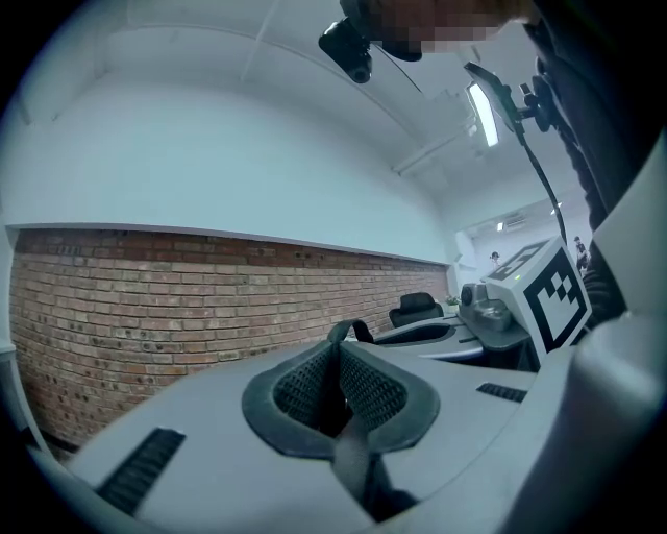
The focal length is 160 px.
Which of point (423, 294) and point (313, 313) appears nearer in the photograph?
point (313, 313)

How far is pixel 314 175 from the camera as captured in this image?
110.9 centimetres

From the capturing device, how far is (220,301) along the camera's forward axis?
0.716m

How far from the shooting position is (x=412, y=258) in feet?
5.770

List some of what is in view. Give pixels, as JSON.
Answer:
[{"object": "strap", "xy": [348, 333]}]

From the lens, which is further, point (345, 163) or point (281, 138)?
point (345, 163)

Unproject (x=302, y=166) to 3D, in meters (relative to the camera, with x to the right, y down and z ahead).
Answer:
(-0.235, -0.732, 1.066)

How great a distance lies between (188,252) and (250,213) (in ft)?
1.327

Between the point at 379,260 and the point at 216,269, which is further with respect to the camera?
the point at 379,260

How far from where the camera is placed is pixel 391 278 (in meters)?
1.626

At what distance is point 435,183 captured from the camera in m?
2.740

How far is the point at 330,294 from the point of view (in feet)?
3.737

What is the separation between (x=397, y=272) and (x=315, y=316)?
1127 millimetres

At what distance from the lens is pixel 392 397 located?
58 millimetres

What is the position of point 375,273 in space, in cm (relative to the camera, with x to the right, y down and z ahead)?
(40.0, 9.7, 148.6)

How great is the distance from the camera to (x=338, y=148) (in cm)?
137.3

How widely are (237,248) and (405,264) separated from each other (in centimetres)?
179.9

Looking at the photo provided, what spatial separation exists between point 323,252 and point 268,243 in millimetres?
411
